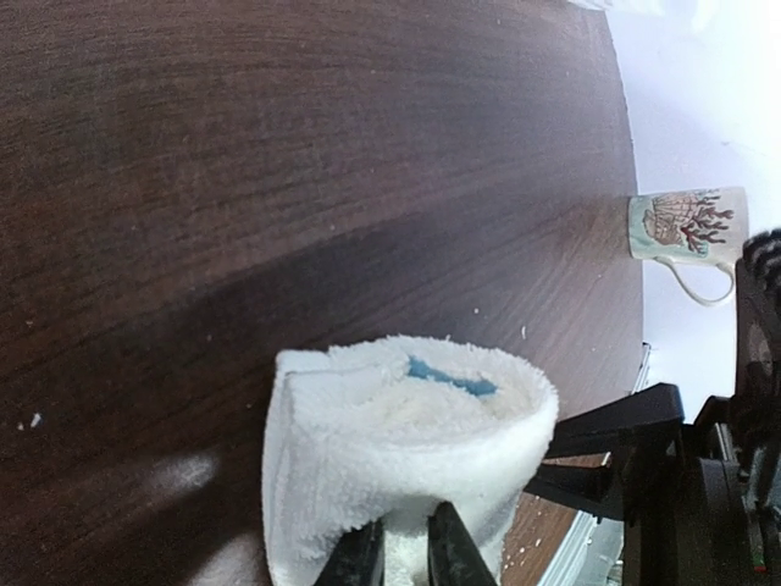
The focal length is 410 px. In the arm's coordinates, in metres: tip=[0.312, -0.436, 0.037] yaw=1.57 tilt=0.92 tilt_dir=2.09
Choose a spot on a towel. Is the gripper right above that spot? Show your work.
Towel: at (386, 427)
Going straight down, the gripper lands at: (330, 483)
Offset right in the image ≈ -0.015 m (as if seen from straight overhead; perspective puts the point's pixel right of the landing spot)
Offset up in the image ≈ 0.030 m
Image right, in the arm's axes = (cos(yaw), sin(yaw)) = (cos(1.57), sin(1.57)) = (0.001, 1.000)
Image up, in the arm's axes = (-sin(yaw), cos(yaw)) = (-1.000, 0.001)
Move = offset right × image right + offset up × image up = -0.015 × (0.001, 1.000) + 0.030 × (-1.000, 0.001) = (-0.030, -0.015) m
New position = tip + move = (0.312, -0.436) + (-0.030, -0.015) = (0.282, -0.451) m
Length of the move = √((-0.030)² + (-0.015)²) = 0.034 m
Lined up (within 0.02 m)? 0.034 ≥ 0.02, so no
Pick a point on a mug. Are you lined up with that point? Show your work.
Mug: at (698, 226)
Going straight down, the gripper lands at: (330, 483)
Offset right in the image ≈ 0.394 m
Offset up in the image ≈ 0.130 m
Image right, in the arm's axes = (cos(yaw), sin(yaw)) = (cos(1.57), sin(1.57)) = (0.001, 1.000)
Image up, in the arm's axes = (-sin(yaw), cos(yaw)) = (-1.000, 0.001)
Move = offset right × image right + offset up × image up = 0.394 × (0.001, 1.000) + 0.130 × (-1.000, 0.001) = (-0.130, 0.394) m
New position = tip + move = (0.312, -0.436) + (-0.130, 0.394) = (0.182, -0.042) m
Length of the move = √((-0.130)² + 0.394²) = 0.415 m
Lined up (within 0.02 m)? 0.415 ≥ 0.02, so no
